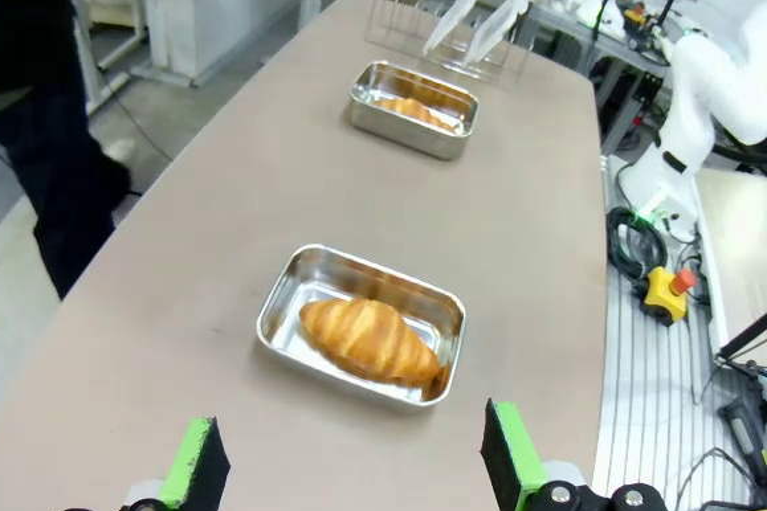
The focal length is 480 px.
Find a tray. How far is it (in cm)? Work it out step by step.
Location: (321, 273)
Opposite edges: (271, 291), (456, 362)
Apparent size = sqrt((456 - 271)**2 + (362 - 291)**2) = 198 px
Real size ~ 19.3 cm
Distance = focal length * real size / apparent size = 480 * 19.3 / 198 = 46.8 cm
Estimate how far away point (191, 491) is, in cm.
10.6
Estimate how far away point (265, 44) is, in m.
2.36
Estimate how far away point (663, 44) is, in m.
1.51
